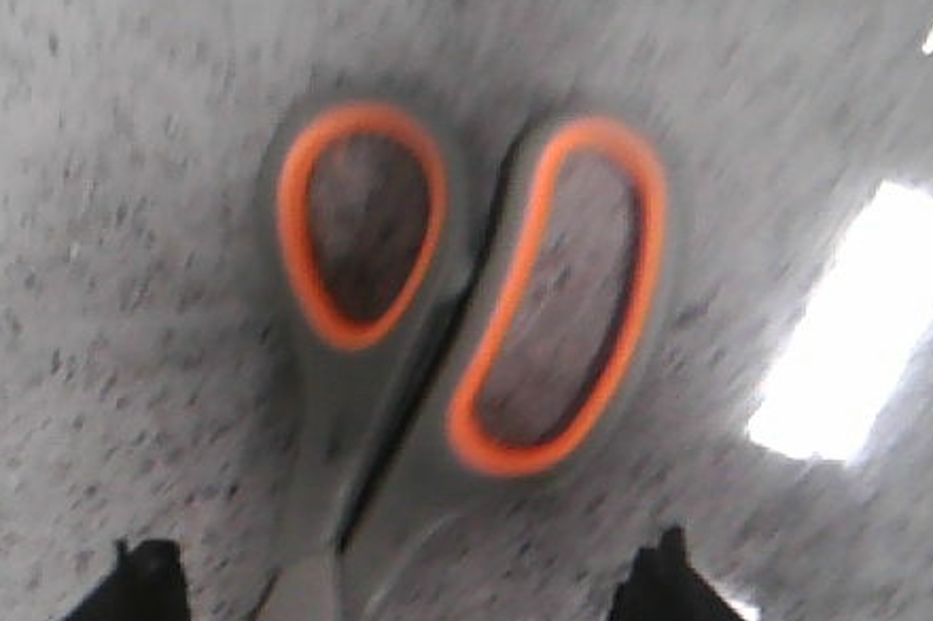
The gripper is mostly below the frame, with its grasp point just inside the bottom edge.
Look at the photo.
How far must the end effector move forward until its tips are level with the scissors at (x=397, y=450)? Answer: 7.4 centimeters
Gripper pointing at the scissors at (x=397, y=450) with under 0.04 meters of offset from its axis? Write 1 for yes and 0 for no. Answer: 1
